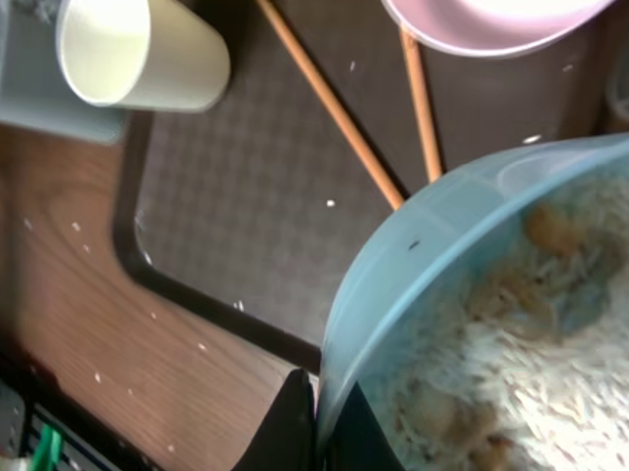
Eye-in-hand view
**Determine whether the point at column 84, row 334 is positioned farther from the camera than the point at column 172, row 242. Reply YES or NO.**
YES.

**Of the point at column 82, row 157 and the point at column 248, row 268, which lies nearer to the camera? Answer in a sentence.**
The closer one is the point at column 248, row 268.

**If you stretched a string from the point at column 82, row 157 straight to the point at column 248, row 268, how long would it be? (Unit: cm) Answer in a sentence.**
The distance is about 19.1 cm.

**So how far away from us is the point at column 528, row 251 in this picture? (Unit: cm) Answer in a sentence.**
Its depth is about 10.8 cm.

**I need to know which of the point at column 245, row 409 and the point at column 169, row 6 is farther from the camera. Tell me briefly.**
Probably the point at column 245, row 409.

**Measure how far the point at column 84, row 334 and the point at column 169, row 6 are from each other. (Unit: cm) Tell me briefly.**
~28.8 cm

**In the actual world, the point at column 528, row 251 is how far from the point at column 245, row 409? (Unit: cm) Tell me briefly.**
Around 27.2 cm.

